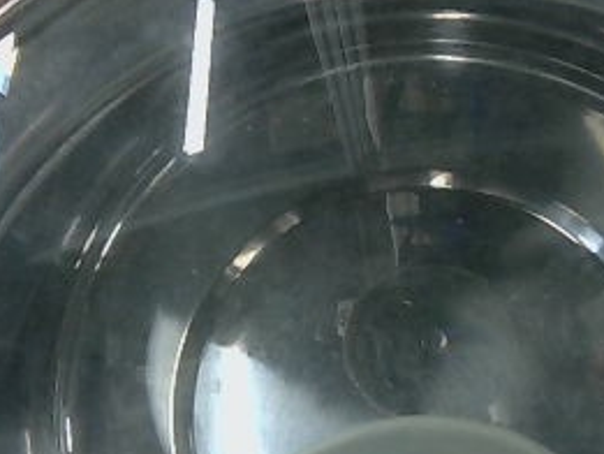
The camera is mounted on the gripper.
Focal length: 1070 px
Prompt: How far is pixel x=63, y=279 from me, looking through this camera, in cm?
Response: 25.2 centimeters

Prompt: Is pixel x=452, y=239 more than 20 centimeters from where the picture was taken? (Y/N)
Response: Y

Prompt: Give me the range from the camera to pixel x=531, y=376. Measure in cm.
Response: 29.2 centimeters

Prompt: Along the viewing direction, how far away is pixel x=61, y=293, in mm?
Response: 254 millimeters

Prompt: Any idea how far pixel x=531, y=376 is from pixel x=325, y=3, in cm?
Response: 13.4 centimeters

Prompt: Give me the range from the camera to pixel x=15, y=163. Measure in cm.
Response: 20.8 centimeters

